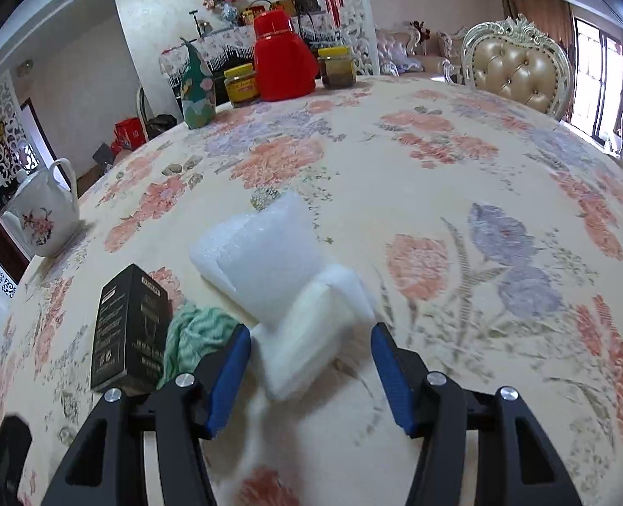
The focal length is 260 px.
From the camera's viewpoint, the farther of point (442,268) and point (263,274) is point (442,268).
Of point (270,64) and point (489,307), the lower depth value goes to point (489,307).
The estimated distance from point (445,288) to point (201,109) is 60.3 cm.
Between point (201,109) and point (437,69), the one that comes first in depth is point (201,109).
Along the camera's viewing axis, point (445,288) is 14.2 cm out.
